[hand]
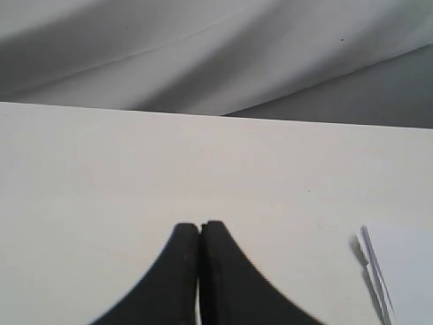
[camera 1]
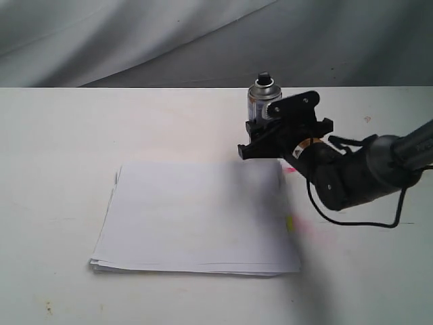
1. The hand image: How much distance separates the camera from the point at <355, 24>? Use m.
0.759 m
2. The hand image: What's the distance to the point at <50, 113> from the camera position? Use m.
0.609 m
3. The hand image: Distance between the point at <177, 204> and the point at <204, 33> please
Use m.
0.422 m
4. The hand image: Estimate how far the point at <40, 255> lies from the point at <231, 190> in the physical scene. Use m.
0.199 m
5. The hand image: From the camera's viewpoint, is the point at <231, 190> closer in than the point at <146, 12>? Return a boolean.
true
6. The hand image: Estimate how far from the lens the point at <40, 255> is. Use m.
0.363 m
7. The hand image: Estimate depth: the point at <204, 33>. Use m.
0.763 m
